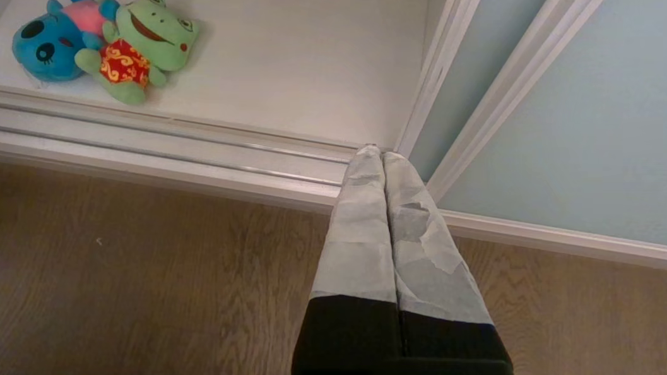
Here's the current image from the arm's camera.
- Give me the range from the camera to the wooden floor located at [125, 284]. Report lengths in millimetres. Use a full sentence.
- The depth of the wooden floor located at [125, 284] is 706 millimeters.
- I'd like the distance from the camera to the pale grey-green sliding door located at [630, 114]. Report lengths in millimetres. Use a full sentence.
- The pale grey-green sliding door located at [630, 114] sits 352 millimeters from the camera.
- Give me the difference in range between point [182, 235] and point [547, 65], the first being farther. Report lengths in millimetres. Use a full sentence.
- Along the depth axis, point [182, 235] lies beyond point [547, 65] by 440 millimeters.
